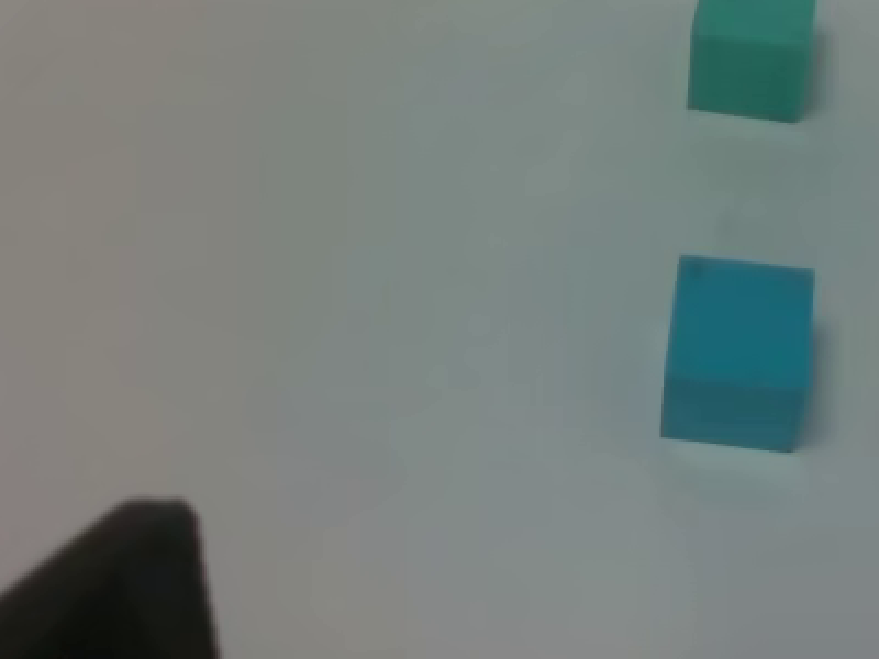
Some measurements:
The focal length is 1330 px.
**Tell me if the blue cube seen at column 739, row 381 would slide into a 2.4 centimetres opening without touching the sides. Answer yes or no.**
no

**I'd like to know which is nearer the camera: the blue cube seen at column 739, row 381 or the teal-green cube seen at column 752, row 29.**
the blue cube

